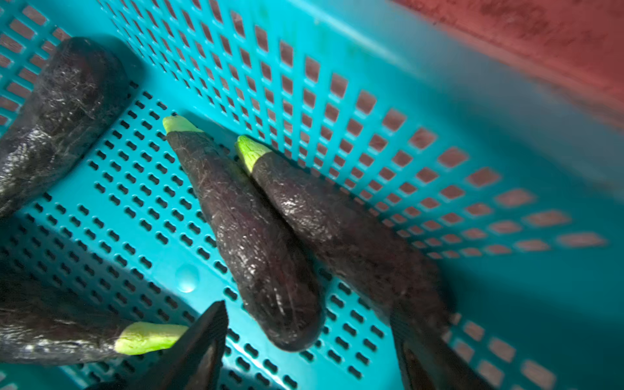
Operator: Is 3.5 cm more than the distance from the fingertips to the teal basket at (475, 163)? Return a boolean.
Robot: False
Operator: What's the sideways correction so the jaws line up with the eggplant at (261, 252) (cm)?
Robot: 2.6 cm left, approximately.
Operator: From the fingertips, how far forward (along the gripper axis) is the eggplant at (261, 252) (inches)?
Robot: Something like 1.2 in.
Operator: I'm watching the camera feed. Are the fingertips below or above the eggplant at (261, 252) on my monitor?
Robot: The fingertips appear below the eggplant at (261, 252) in the 2D image.
